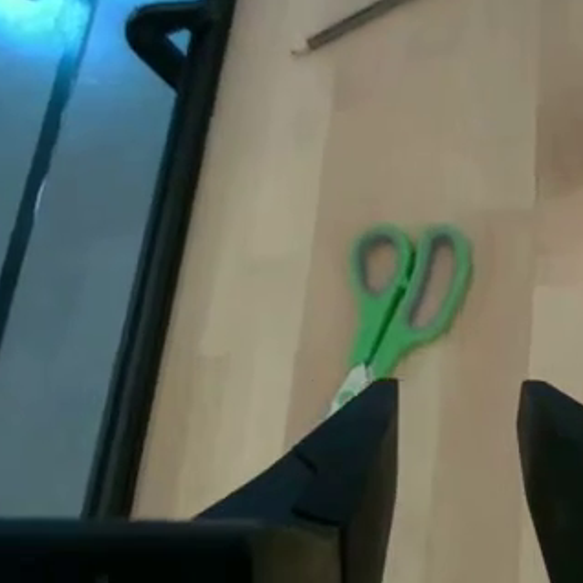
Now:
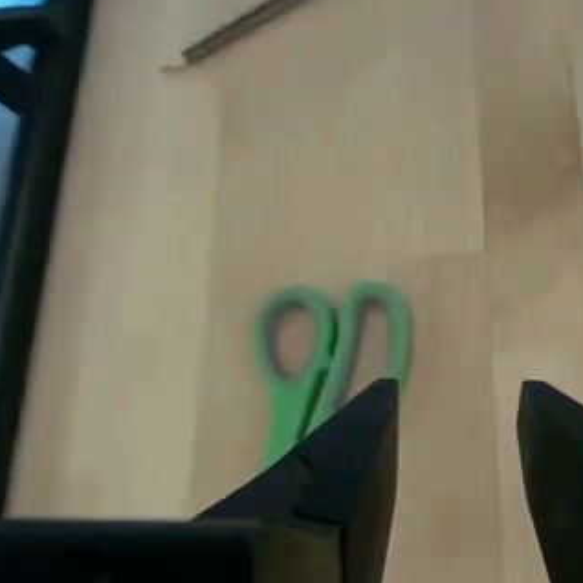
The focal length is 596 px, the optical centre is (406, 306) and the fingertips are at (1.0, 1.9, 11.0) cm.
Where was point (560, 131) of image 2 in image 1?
out of view
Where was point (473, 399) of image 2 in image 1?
[515, 320]
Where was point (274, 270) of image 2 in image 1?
[368, 211]
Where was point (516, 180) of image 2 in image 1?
[562, 153]
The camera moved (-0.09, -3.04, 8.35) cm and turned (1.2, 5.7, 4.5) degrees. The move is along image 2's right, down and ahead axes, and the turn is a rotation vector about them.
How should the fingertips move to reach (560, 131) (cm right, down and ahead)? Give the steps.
Match in image 1: out of view, so can't triangulate
Depth by eye ≈ 28.3 cm
Right of the camera = (x − centre x) × depth / focal length = (560 − 406) × 28.3 / 596 = 7.3 cm
Down from the camera = (y − centre y) × depth / focal length = (131 − 306) × 28.3 / 596 = -8.3 cm
Offset = (right, down, depth) − fingertips = (7.3, -8.3, 28.3) − (1.0, 1.9, 11.0) = (6.3, -10.2, 17.3) cm
Would the fingertips close on that exact spot? no
